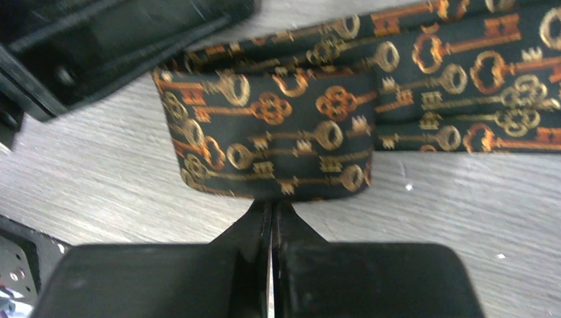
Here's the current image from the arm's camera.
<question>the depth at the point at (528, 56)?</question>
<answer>Approximately 8.8cm.</answer>
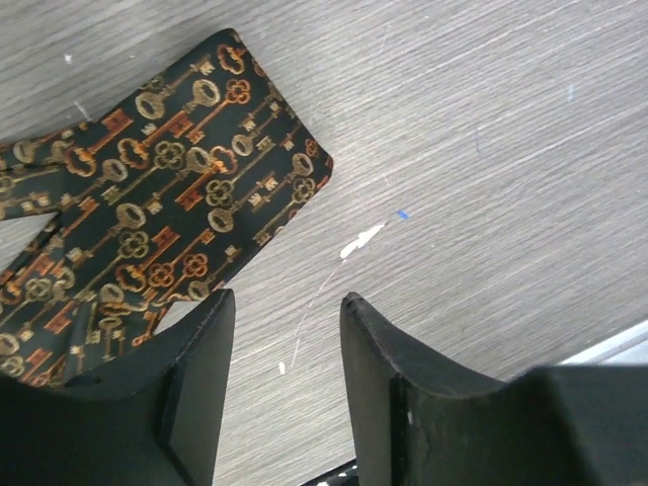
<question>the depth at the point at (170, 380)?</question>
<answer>Approximately 7.3cm.</answer>
